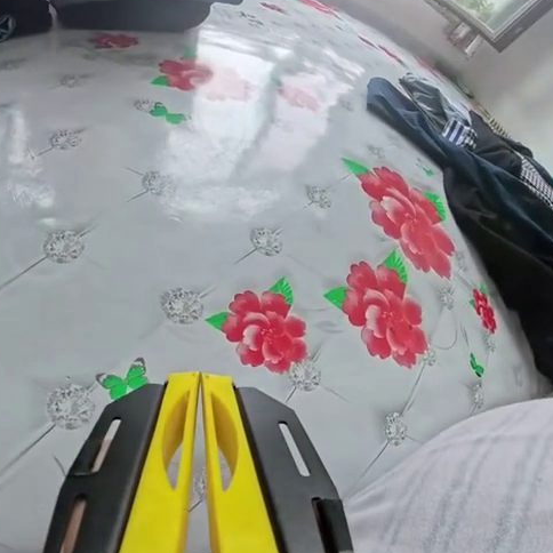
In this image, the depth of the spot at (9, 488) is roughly 122 millimeters.
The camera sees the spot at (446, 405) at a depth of 345 millimeters.
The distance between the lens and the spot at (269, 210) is 349 millimeters.
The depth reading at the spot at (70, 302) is 208 millimeters.
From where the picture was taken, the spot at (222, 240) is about 301 millimeters away.
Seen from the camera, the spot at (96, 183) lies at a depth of 272 millimeters.
